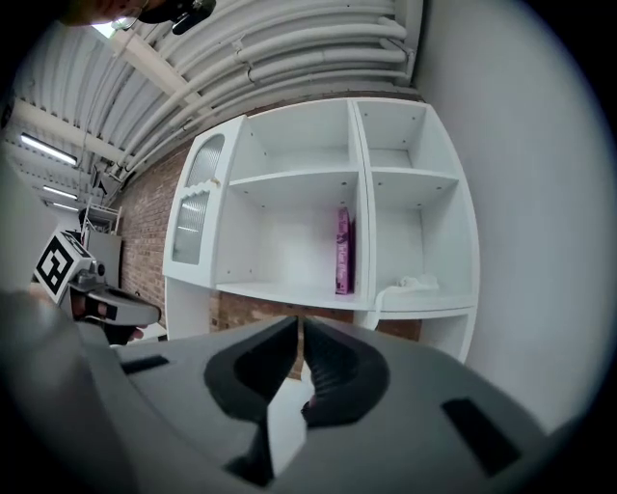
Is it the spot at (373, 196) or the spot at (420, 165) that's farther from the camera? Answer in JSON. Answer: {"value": "spot at (420, 165)"}
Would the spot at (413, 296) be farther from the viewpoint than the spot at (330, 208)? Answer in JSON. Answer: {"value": false}
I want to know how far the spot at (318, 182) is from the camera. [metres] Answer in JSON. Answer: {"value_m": 0.391}
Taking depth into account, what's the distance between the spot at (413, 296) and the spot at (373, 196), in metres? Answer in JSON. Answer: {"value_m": 0.240}
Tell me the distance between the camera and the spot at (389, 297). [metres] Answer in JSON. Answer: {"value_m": 0.269}
